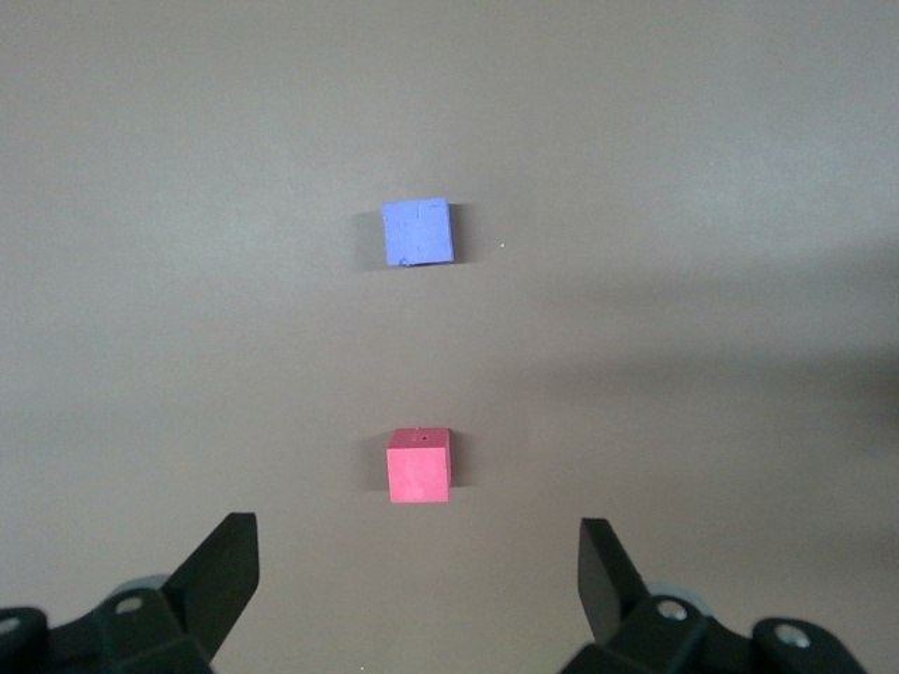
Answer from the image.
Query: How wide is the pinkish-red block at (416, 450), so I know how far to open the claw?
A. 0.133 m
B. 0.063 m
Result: B. 0.063 m
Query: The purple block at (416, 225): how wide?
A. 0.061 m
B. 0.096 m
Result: A. 0.061 m
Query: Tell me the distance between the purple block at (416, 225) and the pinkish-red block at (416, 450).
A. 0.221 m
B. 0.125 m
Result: A. 0.221 m
